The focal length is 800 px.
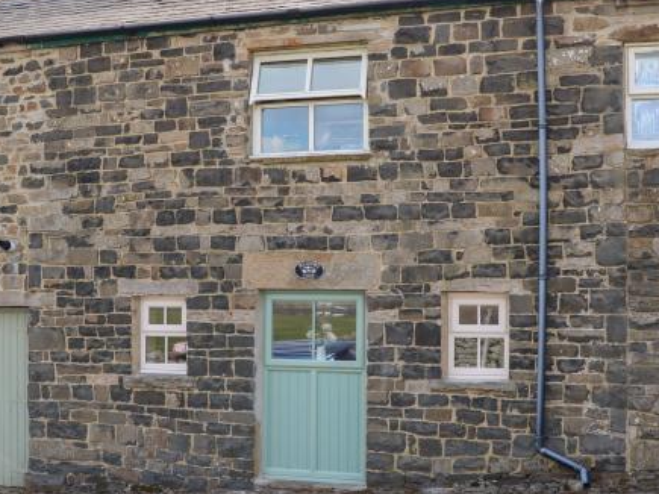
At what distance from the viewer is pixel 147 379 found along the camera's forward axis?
30.7 ft

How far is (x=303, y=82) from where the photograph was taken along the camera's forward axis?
9.14 metres

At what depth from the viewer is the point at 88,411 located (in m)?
9.58

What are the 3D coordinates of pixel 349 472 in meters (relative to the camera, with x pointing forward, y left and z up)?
(8.91, -0.22, -2.51)

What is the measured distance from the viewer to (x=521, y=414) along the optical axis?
8432mm

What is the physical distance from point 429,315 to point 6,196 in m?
5.51

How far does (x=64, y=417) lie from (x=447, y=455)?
4.66m

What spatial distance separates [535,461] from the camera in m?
8.38

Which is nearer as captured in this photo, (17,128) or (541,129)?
(541,129)

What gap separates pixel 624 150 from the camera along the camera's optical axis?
8438mm

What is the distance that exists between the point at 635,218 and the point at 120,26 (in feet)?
20.3

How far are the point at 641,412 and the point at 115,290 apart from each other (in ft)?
19.7

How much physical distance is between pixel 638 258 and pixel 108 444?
20.9 ft

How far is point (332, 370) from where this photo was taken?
900cm

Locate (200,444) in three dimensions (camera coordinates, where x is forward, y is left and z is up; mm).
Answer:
(9166, 1496, -2297)

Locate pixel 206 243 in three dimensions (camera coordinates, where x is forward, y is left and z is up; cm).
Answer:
(924, 143, 4)

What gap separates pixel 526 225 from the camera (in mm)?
8502

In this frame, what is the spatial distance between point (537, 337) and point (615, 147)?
210 cm

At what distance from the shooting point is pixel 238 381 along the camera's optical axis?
9.08 metres
